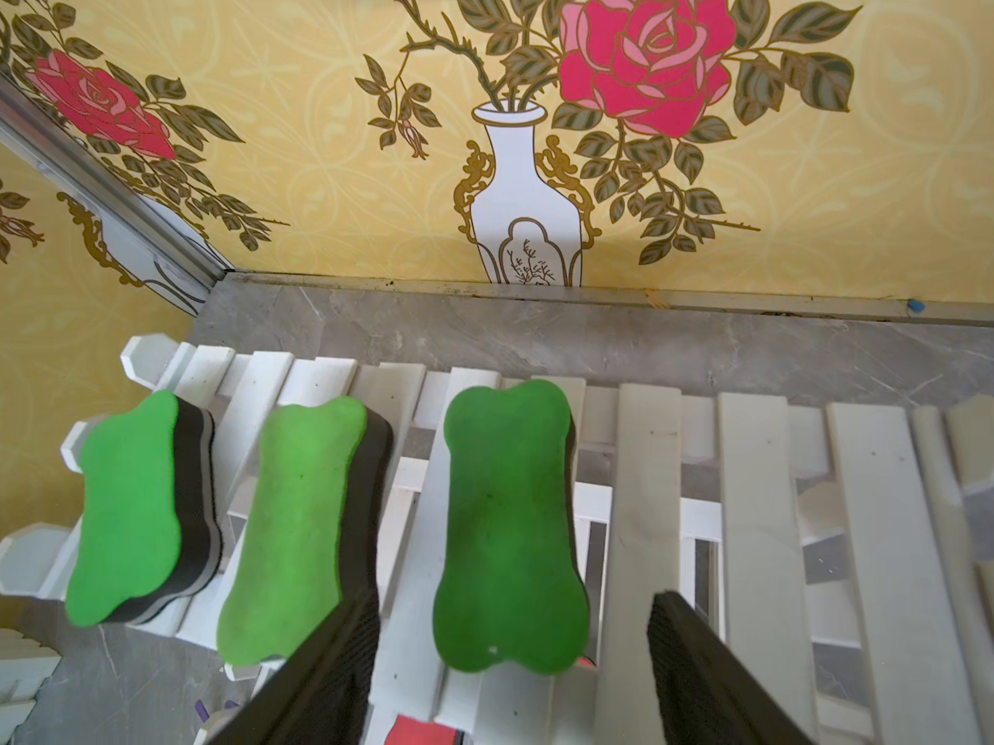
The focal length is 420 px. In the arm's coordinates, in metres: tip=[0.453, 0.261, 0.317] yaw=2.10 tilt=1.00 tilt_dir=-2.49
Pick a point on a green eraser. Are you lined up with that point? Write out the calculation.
Green eraser: at (511, 600)
Going straight down, the gripper lands at: (514, 616)
Gap right in the picture ≈ 0.000 m
Gap up in the picture ≈ 0.004 m
Picture right, in the arm's axes = (cos(yaw), sin(yaw)) = (cos(2.10), sin(2.10)) = (-0.505, 0.863)
Picture up, in the arm's axes = (-sin(yaw), cos(yaw)) = (-0.863, -0.505)
Move = gap right × picture right + gap up × picture up = 0.000 × (-0.505, 0.863) + 0.004 × (-0.863, -0.505) = (-0.003, -0.002) m
Target = tip + move = (0.453, 0.261) + (-0.003, -0.002) = (0.450, 0.259) m
Distance to move = √((-0.003)² + (-0.002)²) = 0.004 m
Lined up (within 0.02 m)? 0.004 < 0.02, so yes
